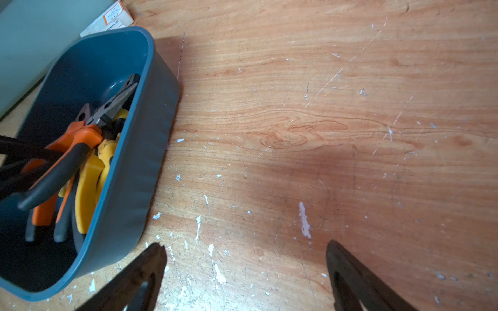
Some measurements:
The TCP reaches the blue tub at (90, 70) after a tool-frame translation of 0.224 meters left, 0.074 meters up and 0.210 meters forward.
